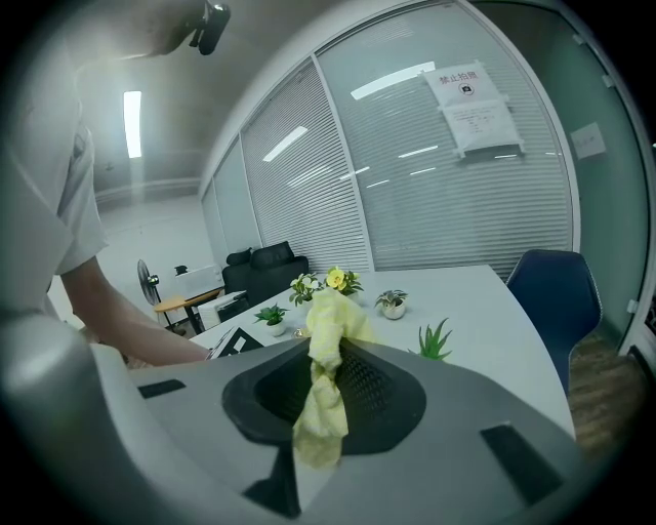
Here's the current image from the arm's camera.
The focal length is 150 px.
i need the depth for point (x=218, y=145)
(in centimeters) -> It's 166cm away.
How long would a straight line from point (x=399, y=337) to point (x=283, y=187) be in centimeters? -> Around 124cm, point to point.
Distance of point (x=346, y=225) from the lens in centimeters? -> Depth: 91cm.
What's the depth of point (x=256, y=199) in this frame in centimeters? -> Roughly 140cm from the viewpoint.
